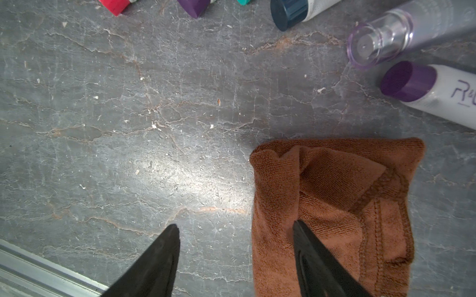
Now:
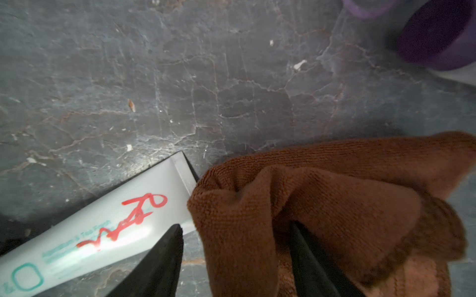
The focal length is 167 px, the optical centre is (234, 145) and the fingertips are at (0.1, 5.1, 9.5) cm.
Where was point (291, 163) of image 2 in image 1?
[311, 146]
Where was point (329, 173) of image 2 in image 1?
[334, 150]
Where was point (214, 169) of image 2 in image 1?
[263, 145]
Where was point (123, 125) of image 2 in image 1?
[211, 112]
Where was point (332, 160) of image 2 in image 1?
[337, 147]
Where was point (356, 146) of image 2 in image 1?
[352, 141]
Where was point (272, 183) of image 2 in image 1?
[300, 153]
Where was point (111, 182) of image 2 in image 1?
[196, 146]
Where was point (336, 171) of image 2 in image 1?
[338, 150]
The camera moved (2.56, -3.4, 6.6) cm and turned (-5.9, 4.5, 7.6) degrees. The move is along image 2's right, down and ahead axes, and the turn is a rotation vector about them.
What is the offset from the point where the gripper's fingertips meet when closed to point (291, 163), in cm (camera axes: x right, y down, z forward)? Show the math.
Same point in image 1: (311, 146)
Lens distortion: small
With the camera's turn undone = (311, 146) rotated by (5.9, -4.5, -7.6) degrees = (295, 120)
Parallax in y = 120 - 163 = -43 px
Pixels from centre = 120 - 145 = -25 px
Depth = (focal length * move down - pixels from centre * move ahead) / parallax = (167 * (-3.4) - (-25) * 6.6) / (-43) = (-567.8 - (-165)) / (-43) = -402.8 / (-43) = 9.4 cm
Right of the camera = (x - centre x) * depth / focal length = (291 - 234) * 9.4 / 167 = 3.2 cm
Down from the camera = (y - centre y) * depth / focal length = (163 - 145) * 9.4 / 167 = 1.0 cm
Offset = (right, down, depth) - fingertips = (3.2, 1.0, 9.4) - (0.1, 5.1, 9.5) = (3.1, -4.1, -0.1) cm
Between the fingers? no
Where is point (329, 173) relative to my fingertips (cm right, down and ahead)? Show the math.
Same point in image 1: (334, 150)
Lens distortion: small
With the camera's turn undone = (334, 150) rotated by (5.9, -4.5, -7.6) degrees = (316, 121)
Parallax in y = 121 - 173 = -52 px
Pixels from centre = 121 - 145 = -24 px
Depth = (focal length * move down - pixels from centre * move ahead) / parallax = (167 * (-3.4) - (-24) * 6.6) / (-52) = (-567.8 - (-158.4)) / (-52) = -409.4 / (-52) = 7.9 cm
Right of the camera = (x - centre x) * depth / focal length = (329 - 234) * 7.9 / 167 = 4.5 cm
Down from the camera = (y - centre y) * depth / focal length = (173 - 145) * 7.9 / 167 = 1.3 cm
Offset = (right, down, depth) - fingertips = (4.5, 1.3, 7.9) - (0.1, 5.1, 9.5) = (4.4, -3.8, -1.6) cm
Between the fingers? no
